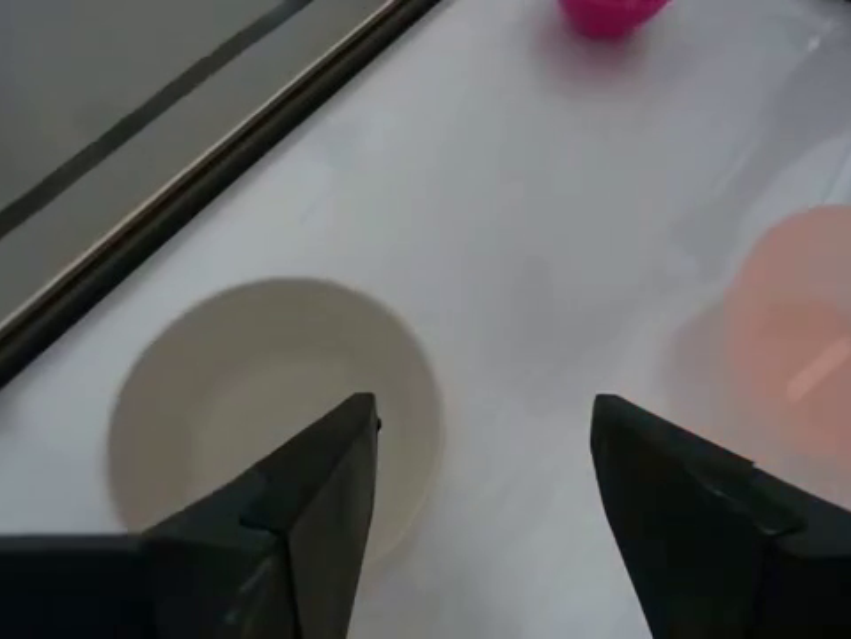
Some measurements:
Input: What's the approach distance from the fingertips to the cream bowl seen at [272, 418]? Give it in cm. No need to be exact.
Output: That'd be 23 centimetres.
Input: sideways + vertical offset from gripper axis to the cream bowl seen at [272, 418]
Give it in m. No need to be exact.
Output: Move the gripper 0.12 metres left and 0.13 metres down.
